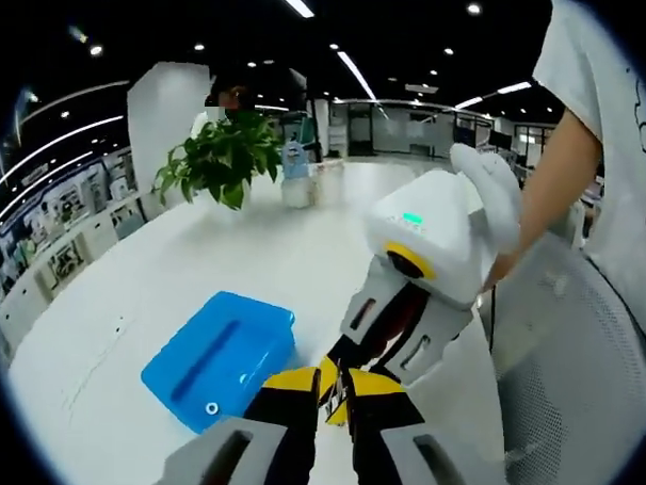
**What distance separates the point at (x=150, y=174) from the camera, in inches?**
82.7 in

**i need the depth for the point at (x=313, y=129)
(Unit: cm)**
181.1 cm

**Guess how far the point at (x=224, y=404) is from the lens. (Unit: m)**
0.180 m

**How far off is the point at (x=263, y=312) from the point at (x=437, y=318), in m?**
0.203 m

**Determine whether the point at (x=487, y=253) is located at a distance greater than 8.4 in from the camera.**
no

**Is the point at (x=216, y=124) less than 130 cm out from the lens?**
yes

